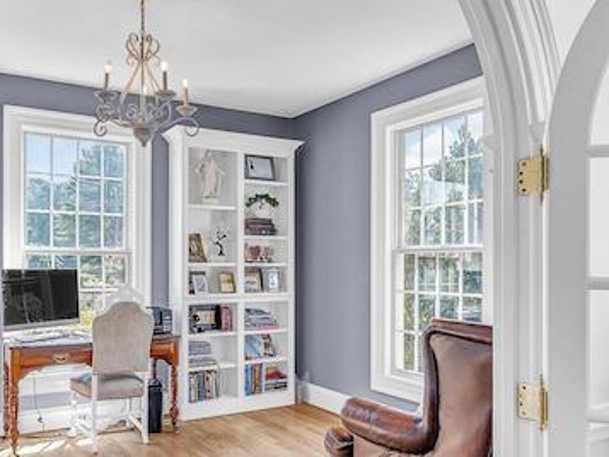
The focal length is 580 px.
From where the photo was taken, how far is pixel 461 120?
13.4ft

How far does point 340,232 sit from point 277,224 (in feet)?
2.40

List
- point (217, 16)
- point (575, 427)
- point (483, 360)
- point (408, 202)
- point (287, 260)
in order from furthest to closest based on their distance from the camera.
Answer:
point (287, 260) → point (408, 202) → point (217, 16) → point (483, 360) → point (575, 427)

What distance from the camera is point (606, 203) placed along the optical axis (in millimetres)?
1439

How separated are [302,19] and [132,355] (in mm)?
2517

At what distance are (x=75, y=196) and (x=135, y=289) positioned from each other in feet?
2.91

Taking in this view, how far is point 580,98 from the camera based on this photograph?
141 centimetres

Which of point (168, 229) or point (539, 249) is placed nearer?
point (539, 249)

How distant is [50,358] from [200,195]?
1929 mm

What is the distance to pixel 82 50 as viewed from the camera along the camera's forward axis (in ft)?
12.6

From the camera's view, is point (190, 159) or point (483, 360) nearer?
point (483, 360)

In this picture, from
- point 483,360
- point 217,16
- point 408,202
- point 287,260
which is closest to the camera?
point 483,360

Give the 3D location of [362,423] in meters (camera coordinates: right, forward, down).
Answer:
(0.26, 2.58, 0.88)

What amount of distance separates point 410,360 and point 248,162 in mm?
2216

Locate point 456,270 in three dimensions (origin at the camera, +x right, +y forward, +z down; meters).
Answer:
(1.05, 4.11, 0.30)

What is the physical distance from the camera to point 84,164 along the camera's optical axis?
182 inches

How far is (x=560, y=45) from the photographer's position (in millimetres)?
1648

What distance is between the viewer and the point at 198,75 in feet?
14.4

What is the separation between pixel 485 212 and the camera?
12.2 feet

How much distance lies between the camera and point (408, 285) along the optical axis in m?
4.50

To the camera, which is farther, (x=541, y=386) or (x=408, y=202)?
(x=408, y=202)

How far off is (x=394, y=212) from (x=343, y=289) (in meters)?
0.85

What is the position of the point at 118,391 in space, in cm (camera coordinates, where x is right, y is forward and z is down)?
(-130, 391, 113)
